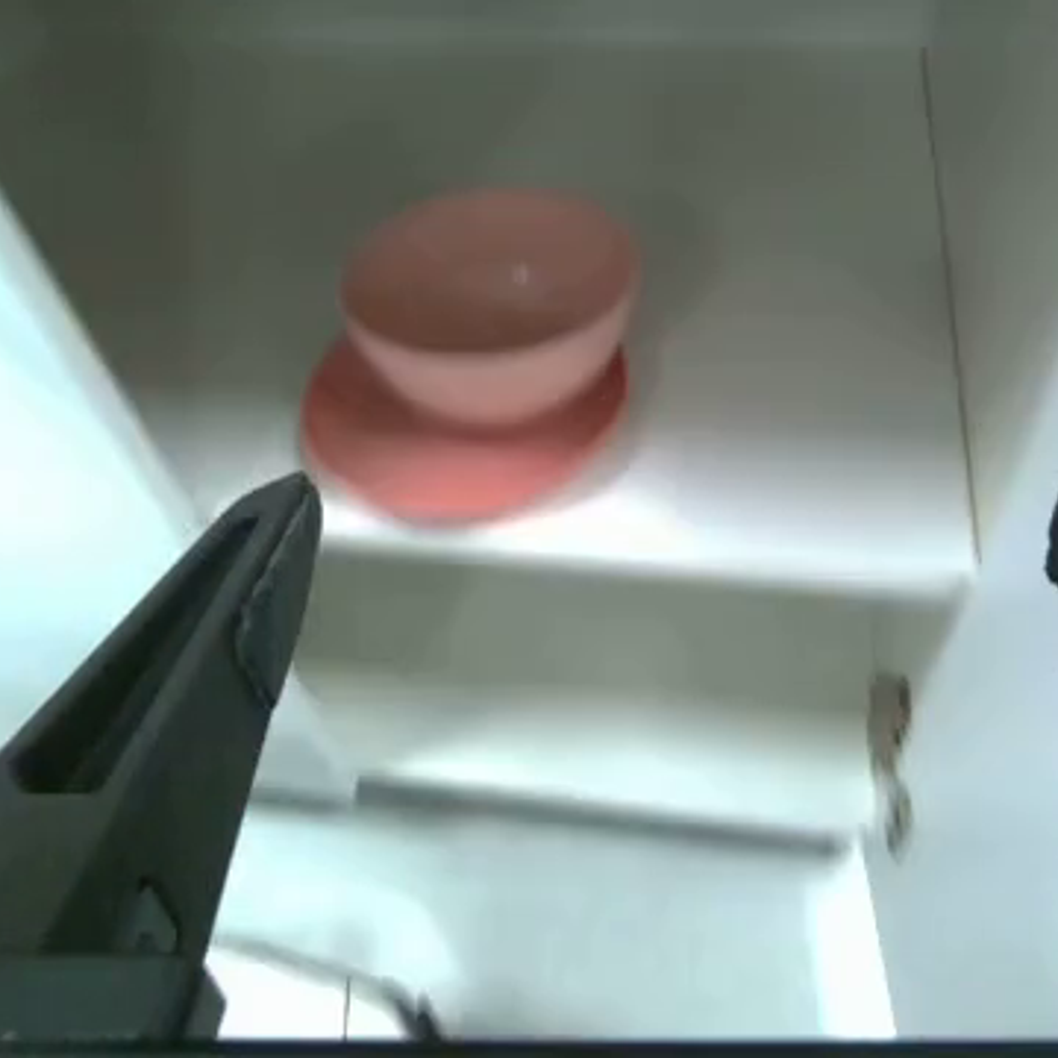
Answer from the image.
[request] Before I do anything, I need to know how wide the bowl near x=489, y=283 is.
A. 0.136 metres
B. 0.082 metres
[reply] A
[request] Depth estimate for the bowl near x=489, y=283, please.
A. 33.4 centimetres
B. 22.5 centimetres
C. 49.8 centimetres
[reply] C
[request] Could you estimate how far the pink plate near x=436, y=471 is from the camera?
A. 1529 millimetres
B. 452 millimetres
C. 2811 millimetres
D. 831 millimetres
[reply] B
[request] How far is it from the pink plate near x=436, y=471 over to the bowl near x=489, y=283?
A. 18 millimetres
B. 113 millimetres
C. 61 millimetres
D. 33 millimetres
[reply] B
